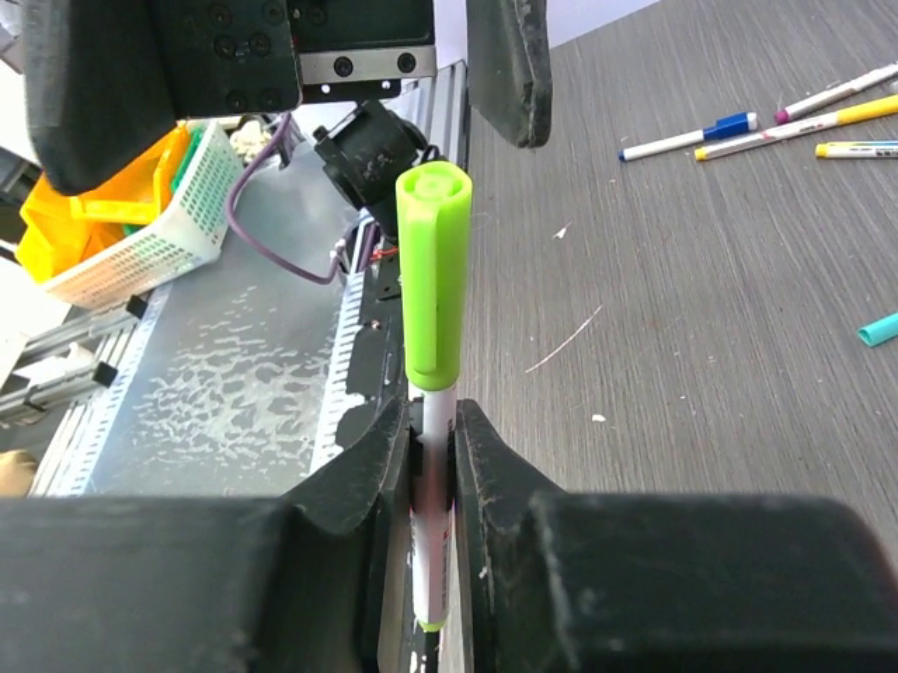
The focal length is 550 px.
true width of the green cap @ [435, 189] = 1.1 cm
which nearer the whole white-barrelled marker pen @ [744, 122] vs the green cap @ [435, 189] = the green cap
